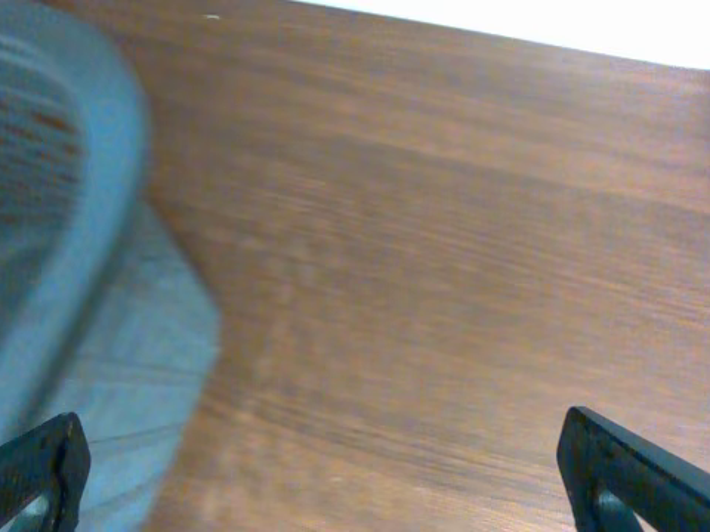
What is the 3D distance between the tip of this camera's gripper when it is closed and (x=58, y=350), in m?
0.08

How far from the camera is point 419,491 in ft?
1.22

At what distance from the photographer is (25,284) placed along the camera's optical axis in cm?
39.6

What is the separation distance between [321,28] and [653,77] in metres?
0.33

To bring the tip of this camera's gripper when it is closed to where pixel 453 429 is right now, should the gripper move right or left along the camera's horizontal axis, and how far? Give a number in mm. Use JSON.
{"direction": "right", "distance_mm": 84}

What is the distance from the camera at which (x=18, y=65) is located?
16.3cm

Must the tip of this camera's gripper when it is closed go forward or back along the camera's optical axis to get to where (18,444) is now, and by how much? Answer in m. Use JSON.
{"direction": "back", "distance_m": 0.021}

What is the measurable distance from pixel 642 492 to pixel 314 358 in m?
0.34

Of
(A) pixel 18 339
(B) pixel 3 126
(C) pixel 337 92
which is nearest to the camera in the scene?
(A) pixel 18 339

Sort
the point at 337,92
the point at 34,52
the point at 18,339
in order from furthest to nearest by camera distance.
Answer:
the point at 337,92
the point at 34,52
the point at 18,339

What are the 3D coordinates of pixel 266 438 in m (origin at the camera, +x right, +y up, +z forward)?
(-0.072, -0.140, 0.386)

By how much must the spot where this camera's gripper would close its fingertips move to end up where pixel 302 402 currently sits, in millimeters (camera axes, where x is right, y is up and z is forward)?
(-37, -79, 299)

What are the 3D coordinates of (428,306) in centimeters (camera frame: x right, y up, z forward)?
(6.2, -3.5, 41.6)

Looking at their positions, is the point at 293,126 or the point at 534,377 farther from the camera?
the point at 293,126

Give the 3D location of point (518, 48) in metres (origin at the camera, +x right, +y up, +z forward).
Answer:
(0.165, 0.221, 0.495)

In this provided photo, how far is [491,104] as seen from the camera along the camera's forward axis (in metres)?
0.47

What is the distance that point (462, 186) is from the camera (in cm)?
45.0

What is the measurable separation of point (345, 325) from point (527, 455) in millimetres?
175

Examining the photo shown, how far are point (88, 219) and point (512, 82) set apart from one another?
44.9 cm

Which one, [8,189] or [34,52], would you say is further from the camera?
[8,189]

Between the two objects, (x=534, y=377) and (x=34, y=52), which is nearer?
(x=34, y=52)

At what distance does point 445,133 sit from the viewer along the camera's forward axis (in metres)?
0.47

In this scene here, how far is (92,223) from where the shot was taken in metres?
0.14

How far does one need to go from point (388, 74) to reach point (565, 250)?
0.24 metres

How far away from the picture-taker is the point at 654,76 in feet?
1.57

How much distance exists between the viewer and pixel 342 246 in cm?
43.5

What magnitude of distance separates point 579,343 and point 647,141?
207 mm
